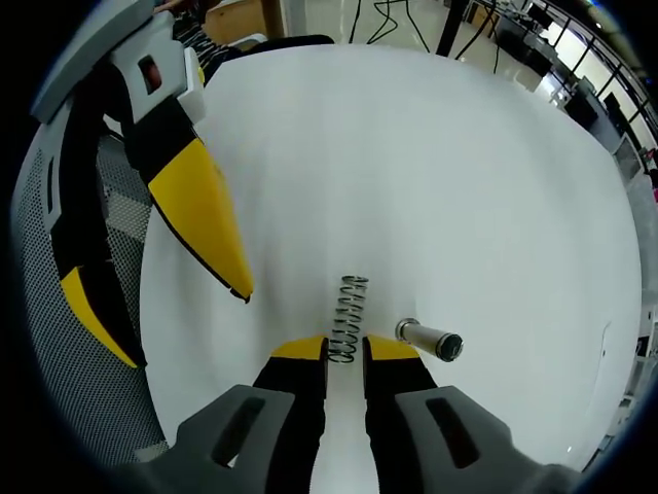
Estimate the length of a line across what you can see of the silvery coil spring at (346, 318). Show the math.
True span ≈ 1.6 cm
Endpoints: (334, 316), (360, 322)
Span in pixels = √((360 − 334)² + (322 − 316)²) = 27 px
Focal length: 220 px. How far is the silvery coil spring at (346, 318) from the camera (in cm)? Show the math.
Depth = focal length × true span ÷ span in pixels = 220 × 1.6 ÷ 27 = 13.0 cm
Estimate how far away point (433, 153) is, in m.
0.161
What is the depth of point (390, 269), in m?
0.136
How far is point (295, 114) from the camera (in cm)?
17.4
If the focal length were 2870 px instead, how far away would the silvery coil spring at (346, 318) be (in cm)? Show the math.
Depth = focal length × true span ÷ span in pixels = 2870 × 1.6 ÷ 27 = 170.1 cm
